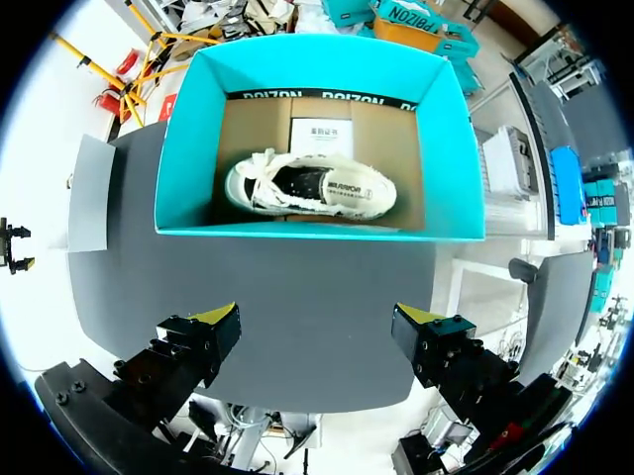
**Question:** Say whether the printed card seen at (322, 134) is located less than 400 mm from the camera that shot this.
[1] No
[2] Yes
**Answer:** [2]

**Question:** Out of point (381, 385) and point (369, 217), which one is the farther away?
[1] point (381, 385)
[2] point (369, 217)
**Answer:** [1]

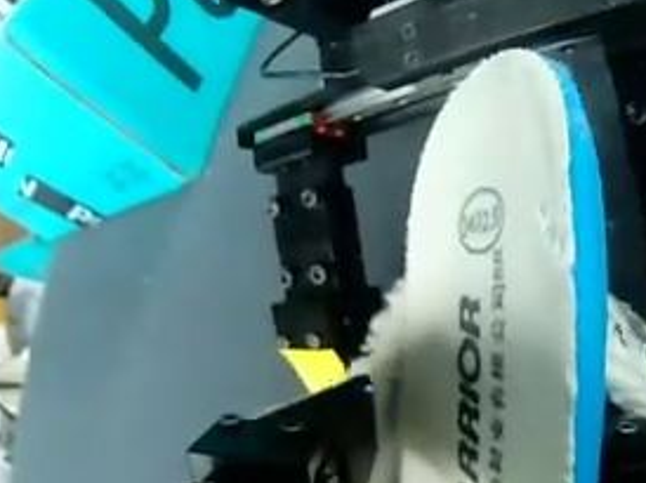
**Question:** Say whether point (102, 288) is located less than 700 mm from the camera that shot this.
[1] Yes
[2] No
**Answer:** [1]

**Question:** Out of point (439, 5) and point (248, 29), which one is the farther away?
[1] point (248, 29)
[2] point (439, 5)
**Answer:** [1]

